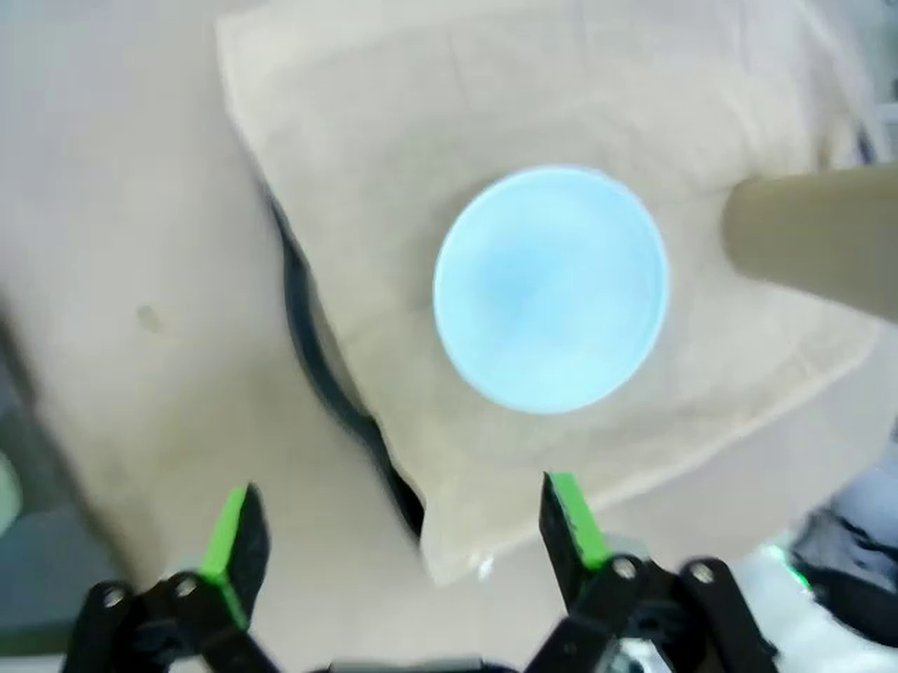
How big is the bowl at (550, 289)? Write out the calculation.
Actual size ≈ 11.3 cm
Edge pixels: (550, 167), (550, 412)
Size in pixels = 412 − 167 = 245 px
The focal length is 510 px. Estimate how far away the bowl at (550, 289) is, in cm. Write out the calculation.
Distance from the camera = focal length × actual size / size in pixels = 510 × 11.3 / 245 = 23.5 cm
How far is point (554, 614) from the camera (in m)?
0.348
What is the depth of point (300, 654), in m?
0.324
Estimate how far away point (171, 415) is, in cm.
27.1
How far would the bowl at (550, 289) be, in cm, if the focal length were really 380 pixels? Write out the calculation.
Distance from the camera = focal length × actual size / size in pixels = 380 × 11.3 / 245 = 17.5 cm
